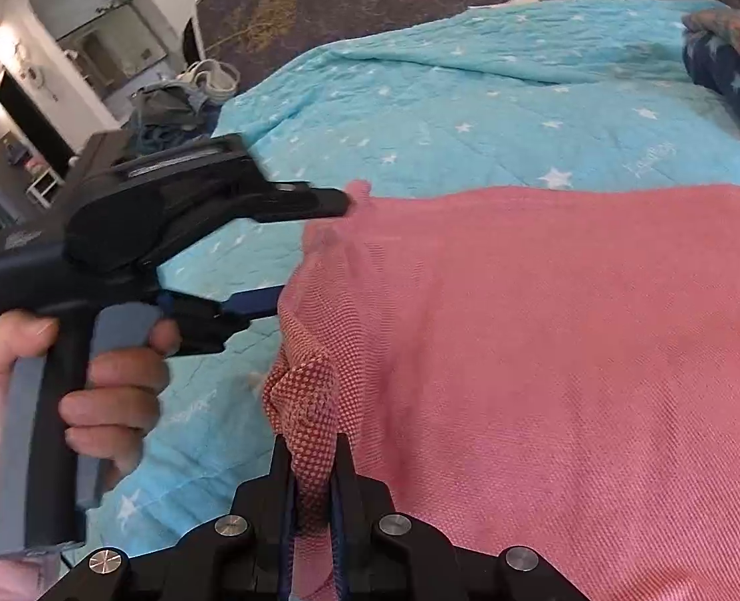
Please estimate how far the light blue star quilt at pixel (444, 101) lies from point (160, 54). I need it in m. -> 3.796 meters
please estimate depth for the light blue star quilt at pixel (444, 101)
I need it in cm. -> 48.9 centimeters
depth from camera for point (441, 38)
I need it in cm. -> 72.8 centimeters
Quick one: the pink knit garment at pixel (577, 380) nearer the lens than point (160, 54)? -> Yes
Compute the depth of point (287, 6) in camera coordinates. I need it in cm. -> 104.3 centimeters
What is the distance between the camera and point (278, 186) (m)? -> 0.167 meters
